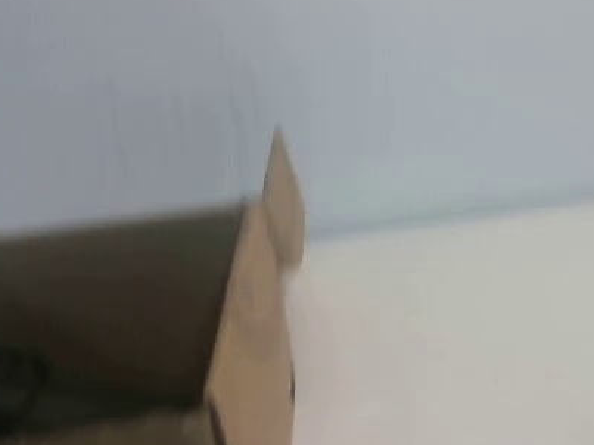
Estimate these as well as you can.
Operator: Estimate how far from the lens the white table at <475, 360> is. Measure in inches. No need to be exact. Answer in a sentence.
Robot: From the lens, the white table at <475, 360> is about 21 inches away.
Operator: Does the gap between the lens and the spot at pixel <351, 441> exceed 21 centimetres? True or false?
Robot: True
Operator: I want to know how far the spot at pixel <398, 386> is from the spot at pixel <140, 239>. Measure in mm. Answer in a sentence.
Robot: A straight line from the spot at pixel <398, 386> to the spot at pixel <140, 239> would be 172 millimetres long.
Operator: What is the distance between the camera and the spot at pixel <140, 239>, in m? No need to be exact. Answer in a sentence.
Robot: The distance from the camera to the spot at pixel <140, 239> is 0.50 metres.
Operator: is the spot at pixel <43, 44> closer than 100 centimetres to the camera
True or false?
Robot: True
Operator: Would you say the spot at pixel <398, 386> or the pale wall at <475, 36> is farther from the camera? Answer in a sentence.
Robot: Comparing how far the spot at pixel <398, 386> and the pale wall at <475, 36> are from the camera, the farther is the pale wall at <475, 36>.
